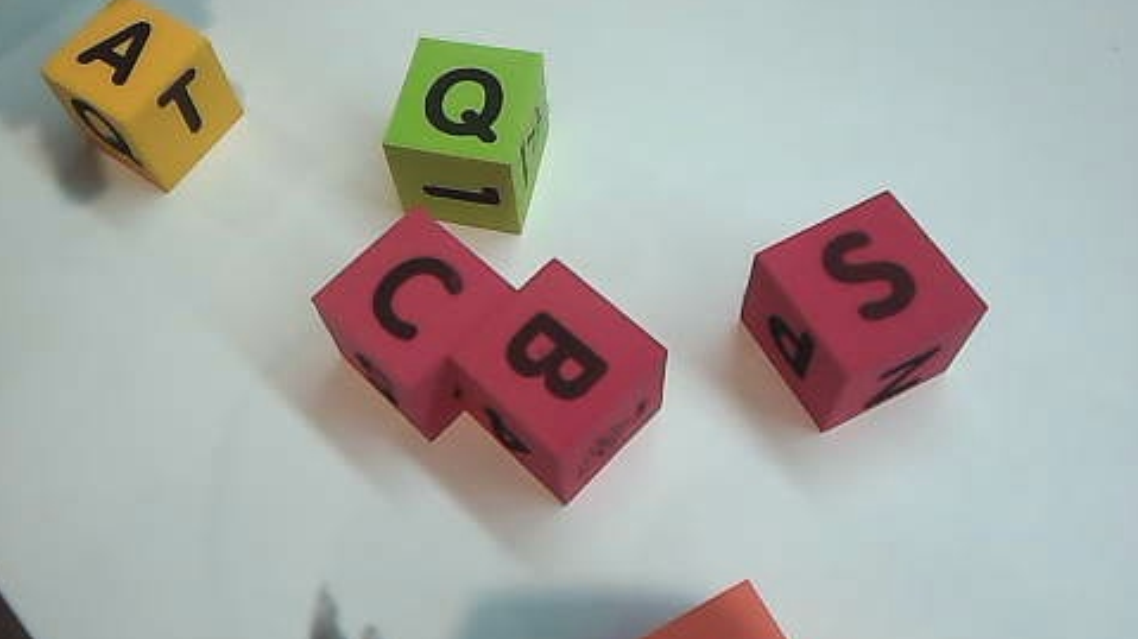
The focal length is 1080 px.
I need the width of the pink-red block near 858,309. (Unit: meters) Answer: Around 0.068 m across.
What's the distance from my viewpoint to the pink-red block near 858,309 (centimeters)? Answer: That's 34.2 cm.
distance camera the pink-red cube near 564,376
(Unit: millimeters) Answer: Its depth is about 345 mm.
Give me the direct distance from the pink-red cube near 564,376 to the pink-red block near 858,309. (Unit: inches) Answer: Estimated: 3.7 in.
